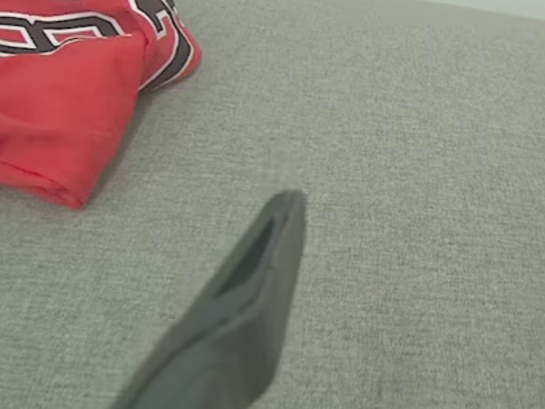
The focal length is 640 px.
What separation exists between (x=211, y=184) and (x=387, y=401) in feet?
0.358

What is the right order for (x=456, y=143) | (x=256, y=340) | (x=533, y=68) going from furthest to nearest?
1. (x=533, y=68)
2. (x=456, y=143)
3. (x=256, y=340)

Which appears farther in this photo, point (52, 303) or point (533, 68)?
point (533, 68)

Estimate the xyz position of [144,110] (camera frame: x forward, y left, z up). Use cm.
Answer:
(29.7, 5.5, 4.2)

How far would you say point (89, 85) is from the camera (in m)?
0.253

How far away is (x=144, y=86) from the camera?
293 mm

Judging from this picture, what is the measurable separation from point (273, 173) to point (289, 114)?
0.135ft

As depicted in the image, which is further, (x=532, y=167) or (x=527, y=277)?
(x=532, y=167)

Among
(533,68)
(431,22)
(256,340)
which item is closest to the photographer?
(256,340)

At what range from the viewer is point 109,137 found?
0.252 meters

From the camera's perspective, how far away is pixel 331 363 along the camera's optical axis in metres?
0.206

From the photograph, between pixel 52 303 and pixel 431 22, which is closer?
pixel 52 303

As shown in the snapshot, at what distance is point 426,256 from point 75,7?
179mm

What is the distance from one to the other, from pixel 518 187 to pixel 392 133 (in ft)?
0.202

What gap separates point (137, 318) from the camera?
0.721ft

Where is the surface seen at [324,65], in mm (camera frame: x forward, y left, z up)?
(331, -26, 72)

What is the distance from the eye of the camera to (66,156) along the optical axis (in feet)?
0.785

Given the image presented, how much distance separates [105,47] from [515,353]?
193 mm

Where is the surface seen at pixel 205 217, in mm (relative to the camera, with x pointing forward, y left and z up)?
(248, 24, -4)

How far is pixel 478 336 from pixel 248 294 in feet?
0.483

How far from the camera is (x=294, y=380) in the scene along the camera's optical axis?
0.203 m

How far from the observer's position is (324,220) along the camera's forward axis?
9.70 inches

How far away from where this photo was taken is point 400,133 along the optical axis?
28.6cm
